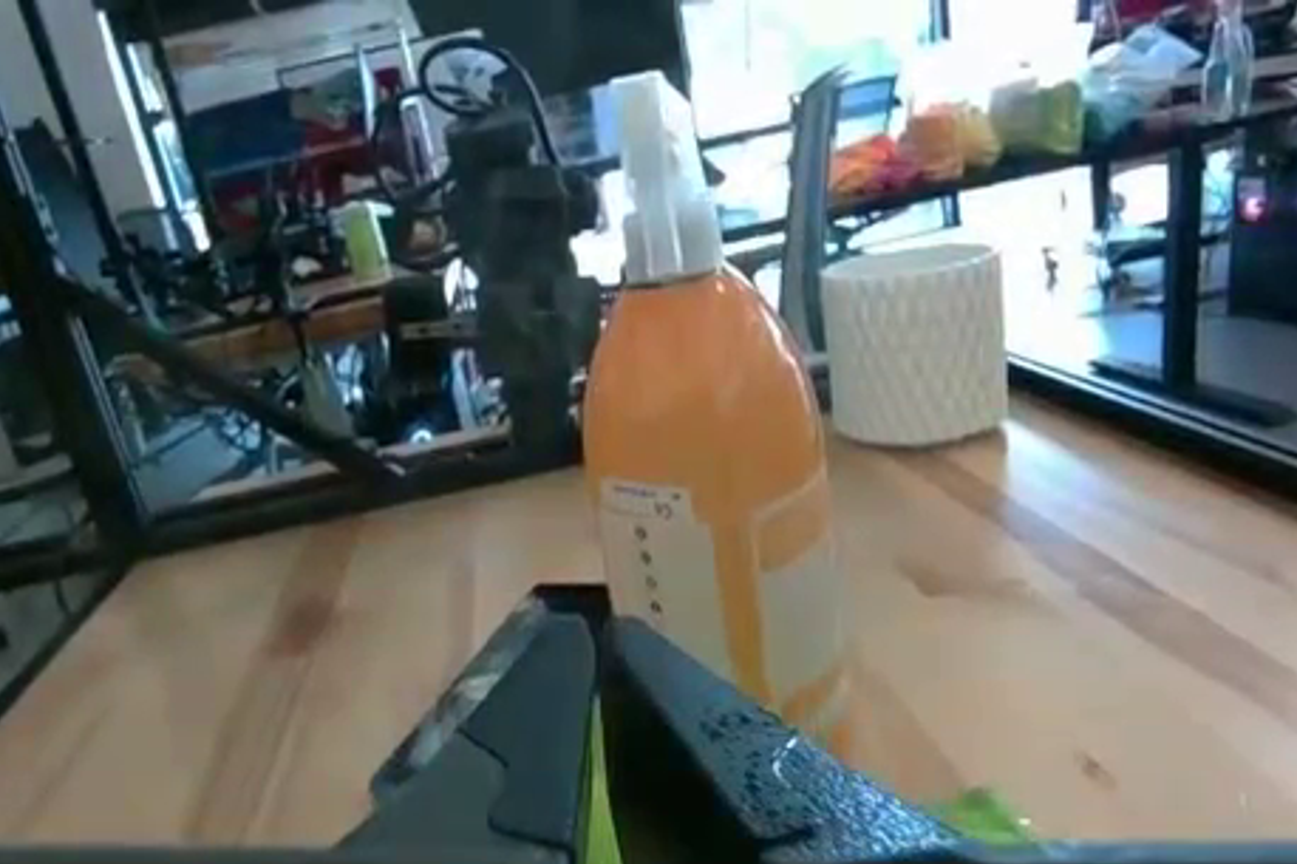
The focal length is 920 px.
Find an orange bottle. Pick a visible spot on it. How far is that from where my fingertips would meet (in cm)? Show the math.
Where the fingertips would meet: at (621, 668), depth: about 10.9 cm
Orange bottle: at (706, 457), depth: about 30.0 cm
Forward = object depth - fingertip depth = 30.0 - 10.9 = 19.1 cm
Right of the fingertips: about 4.6 cm
Down from the fingertips: about -3.6 cm
Total distance = sqrt(forward^2 + right^2 + down^2) = sqrt(19.1^2 + 4.6^2 + (-3.6)^2) = 20.0 cm
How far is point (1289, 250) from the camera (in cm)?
320.1
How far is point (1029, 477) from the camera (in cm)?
56.4
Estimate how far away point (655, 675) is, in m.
0.09
